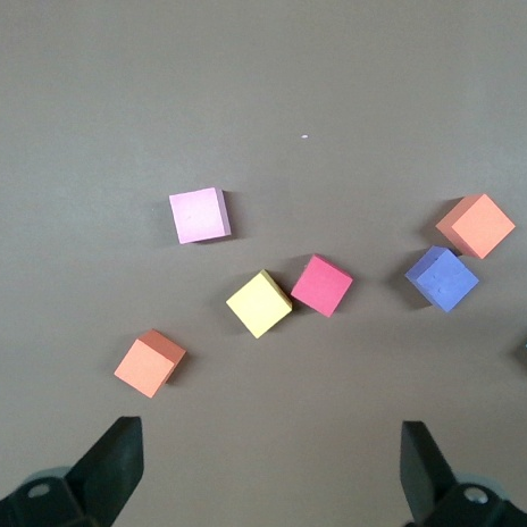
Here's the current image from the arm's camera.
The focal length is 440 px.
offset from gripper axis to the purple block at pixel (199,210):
Left 4.7 in and up 4.4 in
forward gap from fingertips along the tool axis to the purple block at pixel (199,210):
16.1 in
